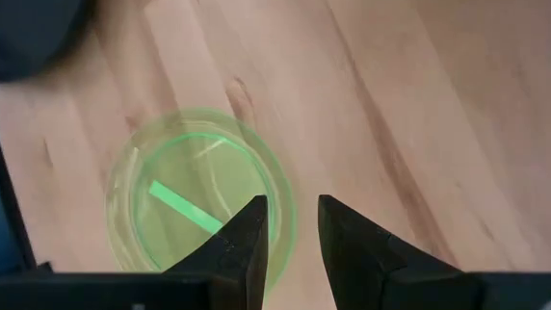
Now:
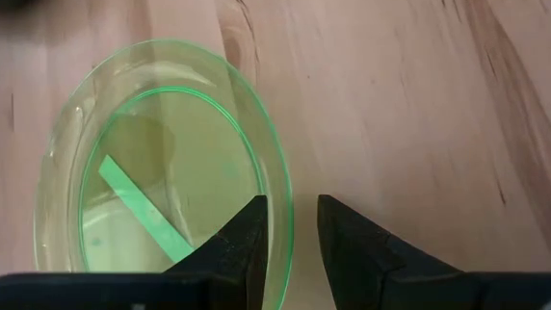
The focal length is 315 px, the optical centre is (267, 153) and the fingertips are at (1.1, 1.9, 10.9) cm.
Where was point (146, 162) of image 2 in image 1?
[187, 181]
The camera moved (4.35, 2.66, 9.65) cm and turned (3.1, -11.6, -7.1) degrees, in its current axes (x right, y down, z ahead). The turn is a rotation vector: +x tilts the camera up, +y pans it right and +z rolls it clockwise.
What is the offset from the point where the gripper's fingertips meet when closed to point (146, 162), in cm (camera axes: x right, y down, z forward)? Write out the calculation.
Match in image 1: (187, 181)
Lens distortion: small
With the camera's turn undone = (187, 181) rotated by (-3.1, 11.6, 7.1) degrees = (248, 191)
Disparity in x = 248 - 146 = 102 px
Pixels from centre = 248 - 267 = -19 px
Depth = (focal length · move right - pixels from centre · move ahead) / disparity = (315 · 4.35 - (-19) · 9.65) / 102 = (1370.25 - (-183.35)) / 102 = 1553.6 / 102 = 15.2 cm
Right of the camera = (x - centre x) · depth / focal length = (146 - 267) · 15.2 / 315 = -5.8 cm
Down from the camera = (y - centre y) · depth / focal length = (162 - 153) · 15.2 / 315 = 0.4 cm
From the fingertips = (right, down, depth) - fingertips = (-5.8, 0.4, 15.2) - (1.1, 1.9, 10.9) = (-6.9, -1.5, 4.3) cm
Would the fingertips close on that exact spot? no
